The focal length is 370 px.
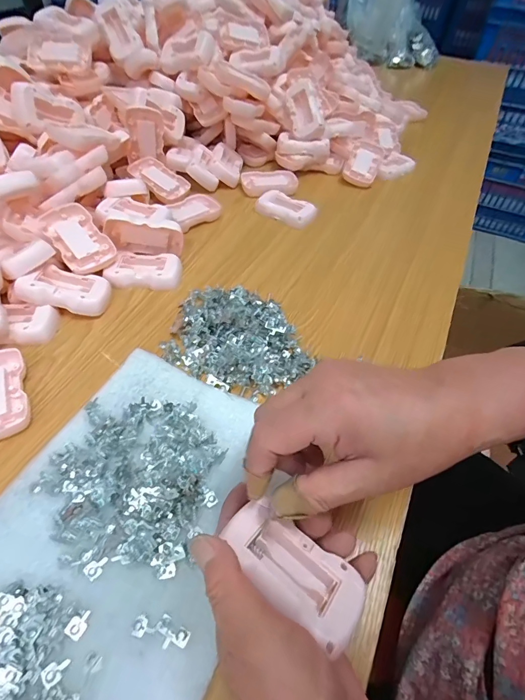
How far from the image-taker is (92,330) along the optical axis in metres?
0.389

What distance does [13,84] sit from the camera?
448mm

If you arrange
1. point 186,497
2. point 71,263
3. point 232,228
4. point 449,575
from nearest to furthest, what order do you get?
point 186,497 < point 449,575 < point 71,263 < point 232,228

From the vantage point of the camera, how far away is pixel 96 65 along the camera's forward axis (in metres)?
0.605

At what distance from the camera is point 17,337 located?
14.27 inches

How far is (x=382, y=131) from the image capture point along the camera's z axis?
2.290ft

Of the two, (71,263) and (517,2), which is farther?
(517,2)

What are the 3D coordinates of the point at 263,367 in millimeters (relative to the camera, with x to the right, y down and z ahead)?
(1, 17, 354)

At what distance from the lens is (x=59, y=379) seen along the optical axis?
343 millimetres

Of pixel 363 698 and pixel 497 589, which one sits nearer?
pixel 363 698

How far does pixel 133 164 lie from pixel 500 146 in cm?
160.8

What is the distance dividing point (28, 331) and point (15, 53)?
0.521 metres

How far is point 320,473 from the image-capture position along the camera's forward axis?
8.18 inches

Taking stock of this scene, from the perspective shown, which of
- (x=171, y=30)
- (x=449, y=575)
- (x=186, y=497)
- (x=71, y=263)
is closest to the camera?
(x=186, y=497)

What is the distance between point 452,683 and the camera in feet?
0.866

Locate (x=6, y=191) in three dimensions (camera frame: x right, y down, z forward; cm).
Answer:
(-27.7, -17.1, 39.8)

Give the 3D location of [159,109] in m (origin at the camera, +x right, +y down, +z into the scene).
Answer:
(-0.160, -0.374, 0.572)

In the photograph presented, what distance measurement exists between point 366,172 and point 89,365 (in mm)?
537

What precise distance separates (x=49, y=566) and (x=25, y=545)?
0.94 inches

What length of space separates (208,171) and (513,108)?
1435 mm

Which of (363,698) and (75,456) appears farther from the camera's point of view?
(75,456)

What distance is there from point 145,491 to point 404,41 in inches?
50.88

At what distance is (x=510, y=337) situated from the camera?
95.6cm
